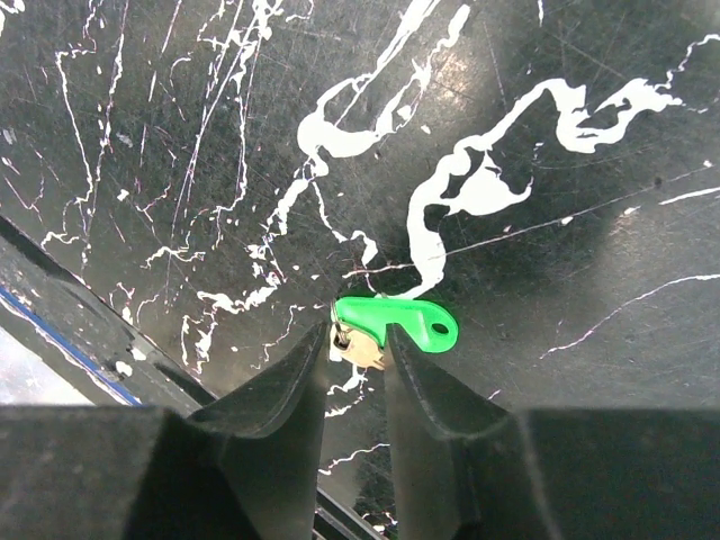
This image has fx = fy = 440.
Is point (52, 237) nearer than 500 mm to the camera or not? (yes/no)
Yes.

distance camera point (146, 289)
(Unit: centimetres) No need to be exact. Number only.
22

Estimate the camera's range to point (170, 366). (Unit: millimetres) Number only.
273

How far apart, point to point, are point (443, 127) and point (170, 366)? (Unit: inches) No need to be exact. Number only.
9

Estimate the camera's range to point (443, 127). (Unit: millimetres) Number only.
115

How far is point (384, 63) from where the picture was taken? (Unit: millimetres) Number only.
113

